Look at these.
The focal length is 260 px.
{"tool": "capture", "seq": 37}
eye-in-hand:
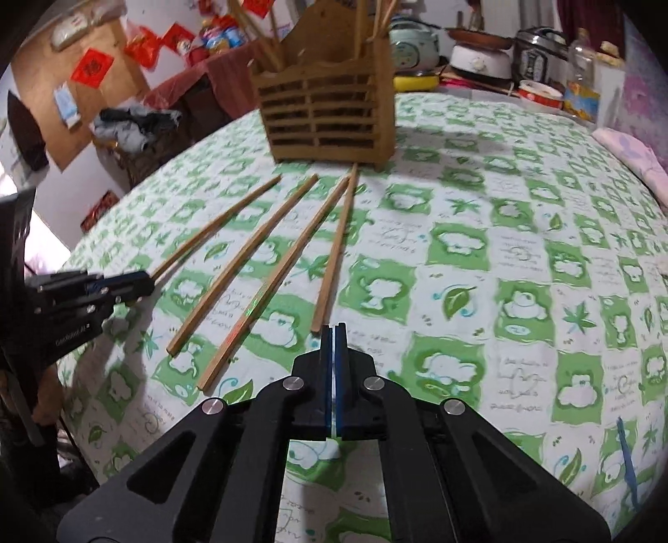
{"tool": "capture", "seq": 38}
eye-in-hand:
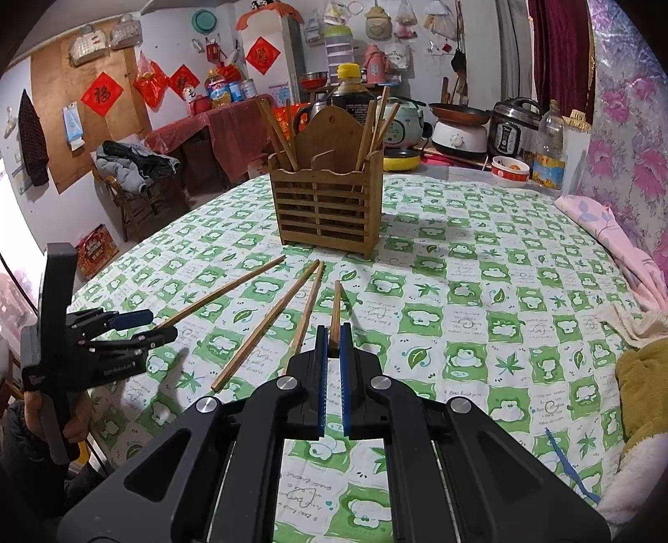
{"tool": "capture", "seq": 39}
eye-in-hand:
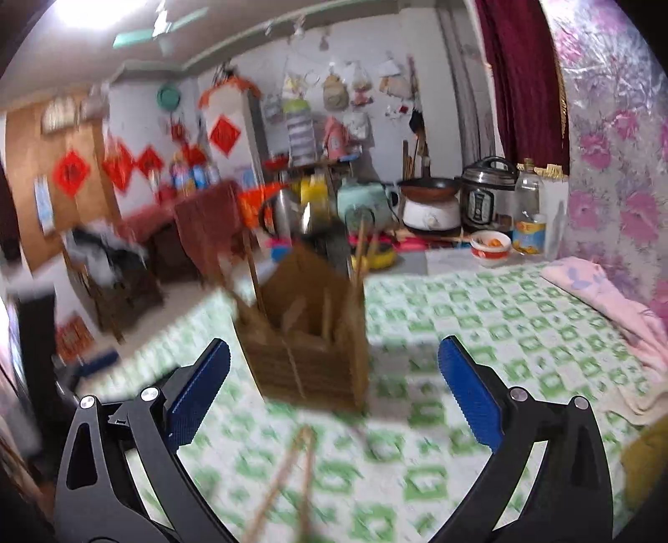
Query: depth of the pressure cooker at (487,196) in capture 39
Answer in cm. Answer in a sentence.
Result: The estimated depth of the pressure cooker at (487,196) in capture 39 from the camera is 76 cm.
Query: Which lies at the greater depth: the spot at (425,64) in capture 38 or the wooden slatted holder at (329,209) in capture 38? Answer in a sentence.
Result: Out of the spot at (425,64) in capture 38 and the wooden slatted holder at (329,209) in capture 38, the one further from the camera is the spot at (425,64) in capture 38.
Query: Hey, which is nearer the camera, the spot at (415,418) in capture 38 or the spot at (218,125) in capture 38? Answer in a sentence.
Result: Looking at the spot at (415,418) in capture 38 and the spot at (218,125) in capture 38, what sits nearer the lens is the spot at (415,418) in capture 38.
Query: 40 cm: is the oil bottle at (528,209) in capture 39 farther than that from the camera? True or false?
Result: True.
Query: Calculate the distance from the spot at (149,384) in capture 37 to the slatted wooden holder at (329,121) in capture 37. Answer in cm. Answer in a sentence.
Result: The distance of the spot at (149,384) in capture 37 from the slatted wooden holder at (329,121) in capture 37 is about 28 cm.
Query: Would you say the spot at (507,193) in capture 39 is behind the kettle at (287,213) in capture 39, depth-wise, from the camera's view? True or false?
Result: False.
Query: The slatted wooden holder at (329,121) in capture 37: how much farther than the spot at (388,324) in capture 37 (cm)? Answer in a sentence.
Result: The difference in camera distance, the slatted wooden holder at (329,121) in capture 37 minus the spot at (388,324) in capture 37, is 9 cm.
